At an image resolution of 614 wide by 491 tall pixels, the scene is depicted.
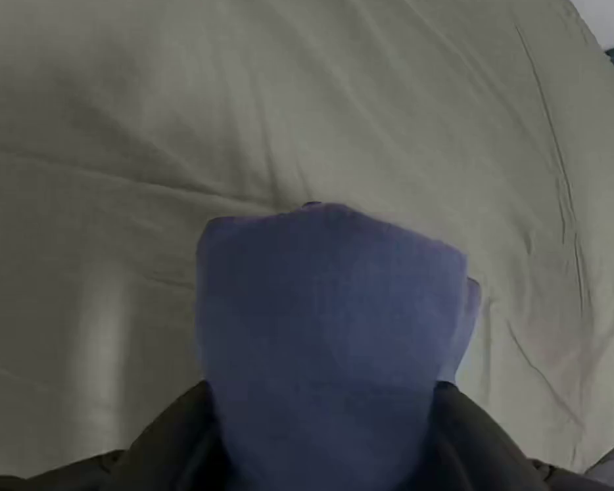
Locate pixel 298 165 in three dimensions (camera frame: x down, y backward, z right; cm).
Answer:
(-4.5, -20.7, -0.5)

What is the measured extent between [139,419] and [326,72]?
0.226 meters

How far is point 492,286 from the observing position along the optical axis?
27.6 cm

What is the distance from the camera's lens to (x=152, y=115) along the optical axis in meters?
0.171

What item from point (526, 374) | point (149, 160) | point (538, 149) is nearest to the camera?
point (149, 160)

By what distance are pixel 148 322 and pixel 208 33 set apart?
0.532 feet

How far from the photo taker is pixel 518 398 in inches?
11.06

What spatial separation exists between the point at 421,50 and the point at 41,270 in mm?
316

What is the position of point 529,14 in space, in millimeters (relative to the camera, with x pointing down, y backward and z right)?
(-394, -479, 380)

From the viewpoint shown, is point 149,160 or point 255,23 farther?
point 255,23

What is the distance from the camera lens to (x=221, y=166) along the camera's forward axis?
186 mm

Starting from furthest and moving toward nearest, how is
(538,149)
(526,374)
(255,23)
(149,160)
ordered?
(538,149)
(526,374)
(255,23)
(149,160)

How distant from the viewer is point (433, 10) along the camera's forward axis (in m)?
0.307

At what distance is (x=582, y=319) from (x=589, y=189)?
0.207 metres

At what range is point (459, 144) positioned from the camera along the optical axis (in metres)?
0.283

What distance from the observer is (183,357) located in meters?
0.163

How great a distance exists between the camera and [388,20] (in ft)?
0.879

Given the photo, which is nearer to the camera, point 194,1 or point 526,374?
point 194,1

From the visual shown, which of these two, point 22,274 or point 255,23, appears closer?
point 22,274

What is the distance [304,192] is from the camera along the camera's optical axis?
20.7 cm

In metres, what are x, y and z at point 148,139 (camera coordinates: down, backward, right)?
(-0.051, -0.169, -0.079)

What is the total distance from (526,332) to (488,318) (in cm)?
6.8
